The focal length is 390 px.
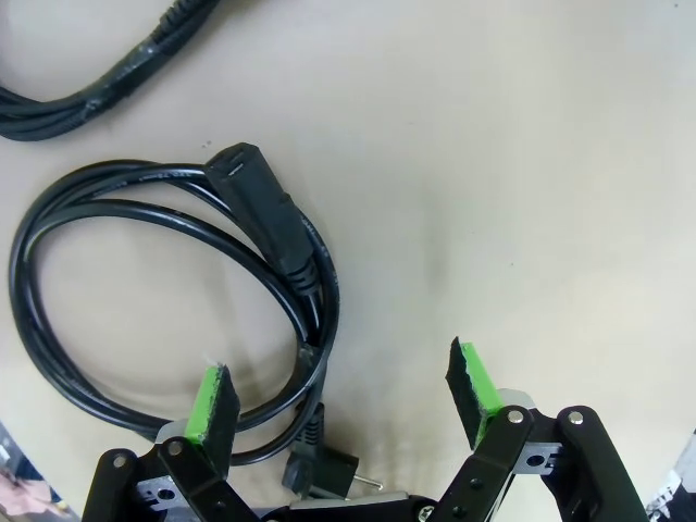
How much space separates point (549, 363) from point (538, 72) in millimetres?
149

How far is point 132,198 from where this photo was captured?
0.140m

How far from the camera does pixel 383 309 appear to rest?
17.0 cm

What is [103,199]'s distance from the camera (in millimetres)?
127

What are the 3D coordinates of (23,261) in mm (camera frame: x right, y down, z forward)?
(-150, -2, 136)

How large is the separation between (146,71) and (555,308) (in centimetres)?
20.6

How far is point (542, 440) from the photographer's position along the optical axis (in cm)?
9.0

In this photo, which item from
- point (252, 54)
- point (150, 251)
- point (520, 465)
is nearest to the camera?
point (520, 465)

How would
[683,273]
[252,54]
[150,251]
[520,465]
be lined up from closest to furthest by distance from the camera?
[520,465], [252,54], [150,251], [683,273]

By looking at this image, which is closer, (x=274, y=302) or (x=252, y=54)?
(x=252, y=54)

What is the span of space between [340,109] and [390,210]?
4.4cm

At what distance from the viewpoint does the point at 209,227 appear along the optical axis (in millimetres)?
135

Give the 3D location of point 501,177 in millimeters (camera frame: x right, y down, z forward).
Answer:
(62, -36, 150)

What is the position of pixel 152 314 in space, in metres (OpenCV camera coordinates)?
(-0.089, 0.022, 0.162)

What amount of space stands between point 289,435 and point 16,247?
156mm

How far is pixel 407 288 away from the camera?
167 mm

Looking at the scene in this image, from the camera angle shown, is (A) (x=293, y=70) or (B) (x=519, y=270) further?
(B) (x=519, y=270)

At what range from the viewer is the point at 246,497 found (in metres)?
0.222

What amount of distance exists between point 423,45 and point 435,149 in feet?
0.133

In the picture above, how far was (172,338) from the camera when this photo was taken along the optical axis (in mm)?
168

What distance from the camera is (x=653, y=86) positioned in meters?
0.136

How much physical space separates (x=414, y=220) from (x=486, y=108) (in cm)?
5.3

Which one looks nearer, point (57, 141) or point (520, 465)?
point (520, 465)
